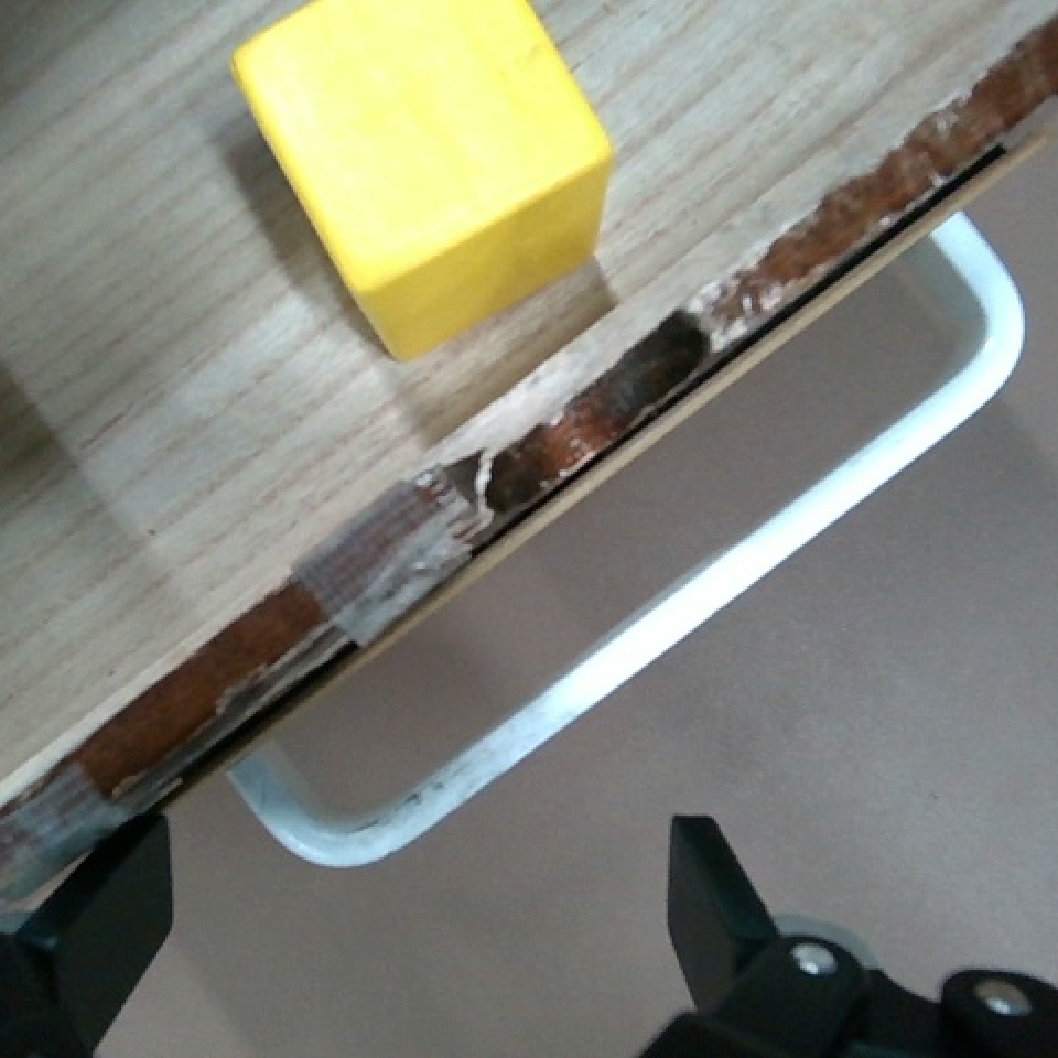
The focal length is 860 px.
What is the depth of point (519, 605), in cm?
30.6
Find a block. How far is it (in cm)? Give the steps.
Pixel: (437, 142)
Edge pixels: (307, 210), (566, 68)
Span in pixels = √((566 − 307)² + (210 − 68)²) = 295 px
Physical span ≈ 5.1 cm
Depth = focal length × physical span / span in pixels = 860 × 5.1 / 295 = 14.9 cm
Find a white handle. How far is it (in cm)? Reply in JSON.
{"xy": [344, 843], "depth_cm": 20.3}
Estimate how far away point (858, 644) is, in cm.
29.7
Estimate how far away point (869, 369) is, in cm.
30.2
